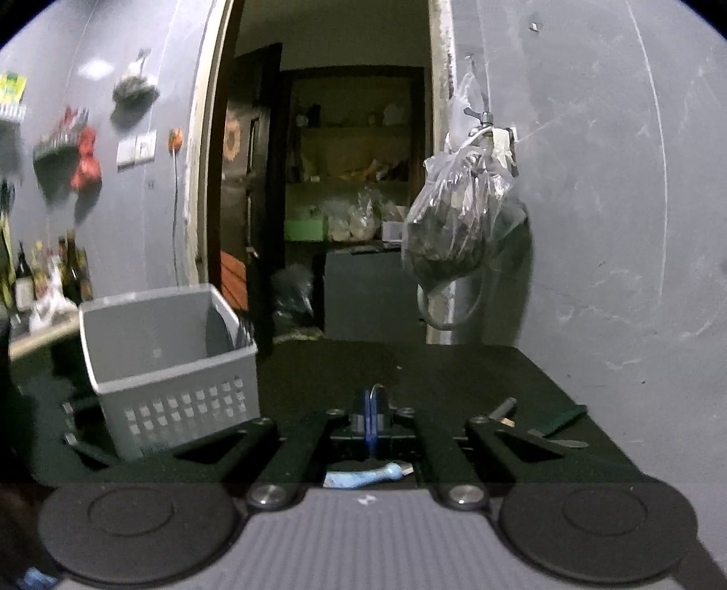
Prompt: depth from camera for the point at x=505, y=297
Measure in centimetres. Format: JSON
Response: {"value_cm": 72.0}

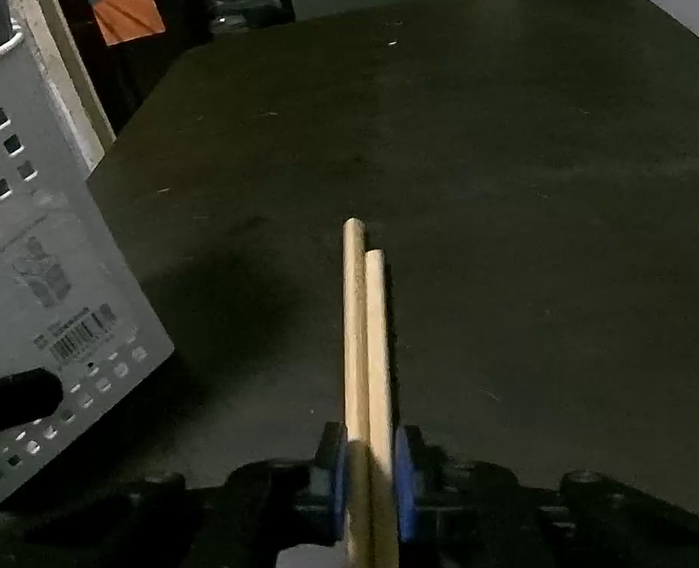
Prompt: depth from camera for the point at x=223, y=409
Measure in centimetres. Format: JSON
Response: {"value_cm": 20.5}

